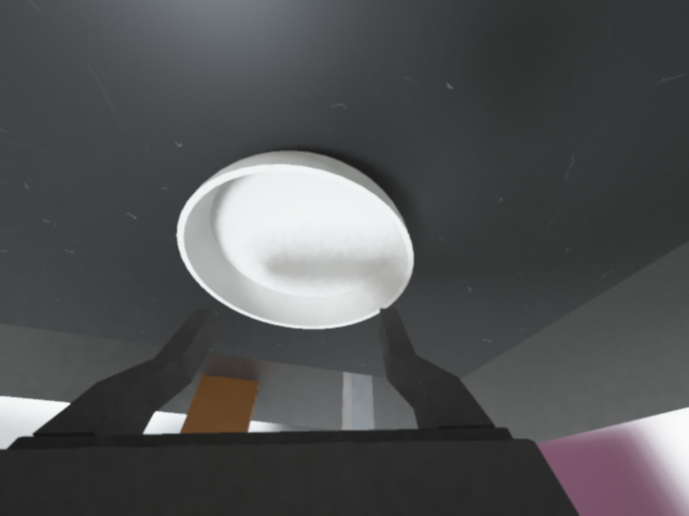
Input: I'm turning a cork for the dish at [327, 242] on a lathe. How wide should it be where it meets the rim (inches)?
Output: About 4.0 inches.
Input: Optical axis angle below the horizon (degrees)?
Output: About 45 degrees.
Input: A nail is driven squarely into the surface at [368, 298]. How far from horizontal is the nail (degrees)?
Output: About 11 degrees.
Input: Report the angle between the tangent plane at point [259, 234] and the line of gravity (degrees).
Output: About 90 degrees.
